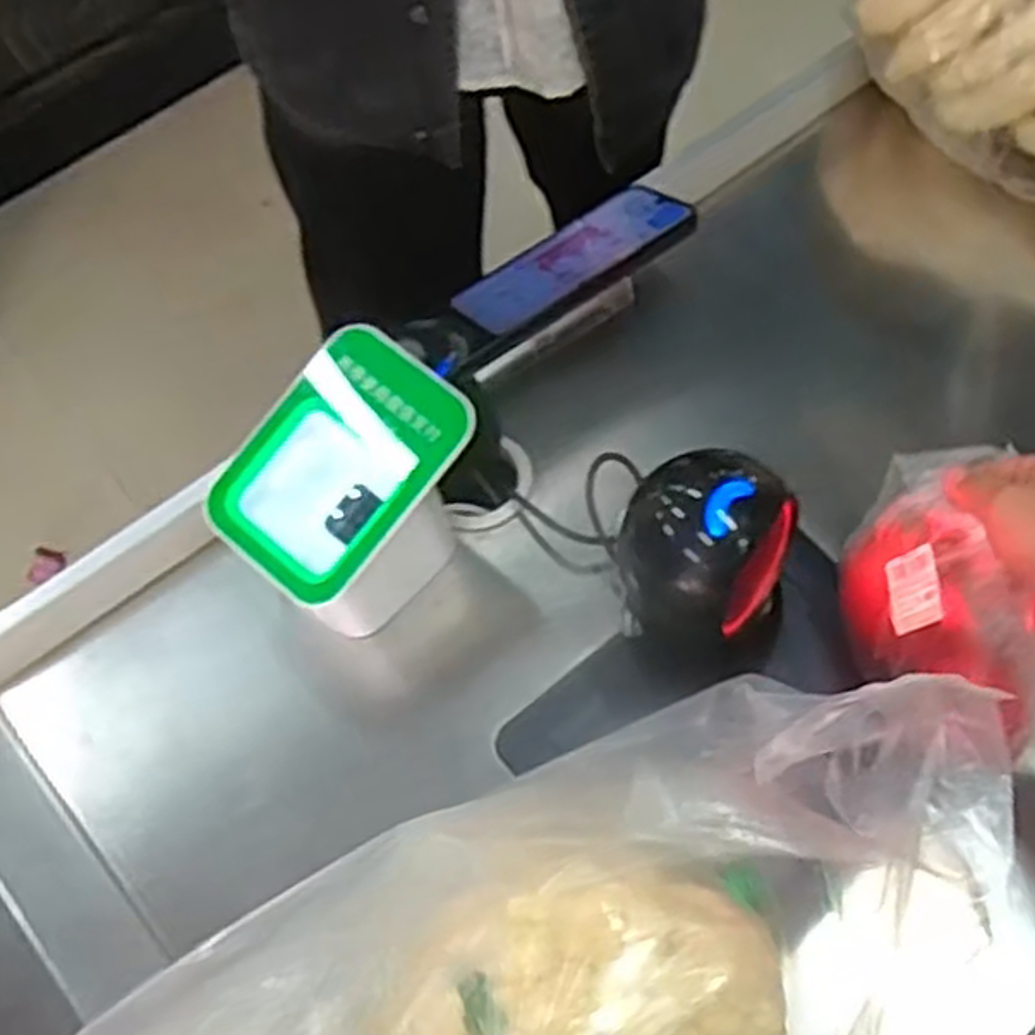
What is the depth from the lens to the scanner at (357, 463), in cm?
62.3
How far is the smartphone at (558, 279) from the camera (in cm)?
67.1
